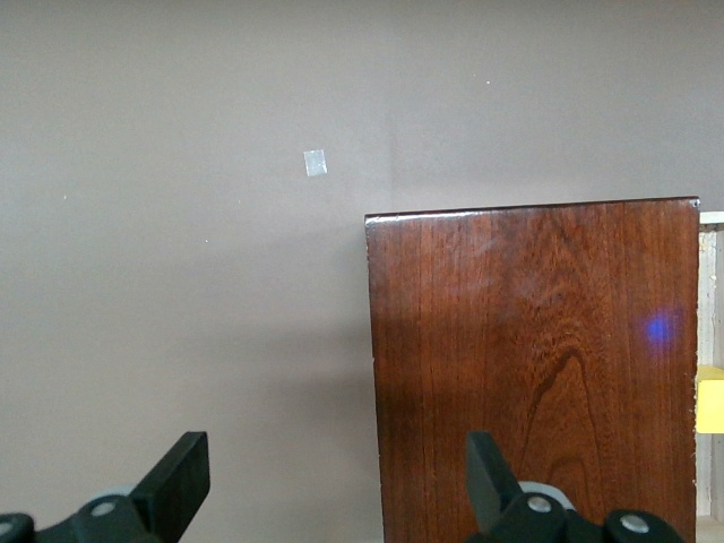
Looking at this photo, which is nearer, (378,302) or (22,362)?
(378,302)

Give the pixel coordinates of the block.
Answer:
(710, 404)

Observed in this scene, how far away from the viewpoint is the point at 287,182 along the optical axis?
53.3 centimetres

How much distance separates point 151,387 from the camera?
0.56 meters

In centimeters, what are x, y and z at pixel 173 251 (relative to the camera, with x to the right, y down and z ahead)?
(-23.8, -3.1, 54.2)

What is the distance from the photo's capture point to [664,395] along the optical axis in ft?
1.13

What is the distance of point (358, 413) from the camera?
56.1 centimetres

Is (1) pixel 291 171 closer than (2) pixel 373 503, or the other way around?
(1) pixel 291 171

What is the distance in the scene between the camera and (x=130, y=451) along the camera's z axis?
0.57 meters

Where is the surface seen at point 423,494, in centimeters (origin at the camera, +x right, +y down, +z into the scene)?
(4.7, 17.7, 35.3)

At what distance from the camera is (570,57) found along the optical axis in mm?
518

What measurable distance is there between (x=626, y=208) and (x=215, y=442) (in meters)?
0.53

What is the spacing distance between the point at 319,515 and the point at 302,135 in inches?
19.21

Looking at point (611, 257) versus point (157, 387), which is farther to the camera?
point (157, 387)

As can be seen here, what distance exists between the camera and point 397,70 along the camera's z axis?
520mm

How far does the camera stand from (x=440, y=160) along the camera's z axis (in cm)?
53.0

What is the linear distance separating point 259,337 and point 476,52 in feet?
1.43

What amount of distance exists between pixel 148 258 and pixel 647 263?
20.83 inches
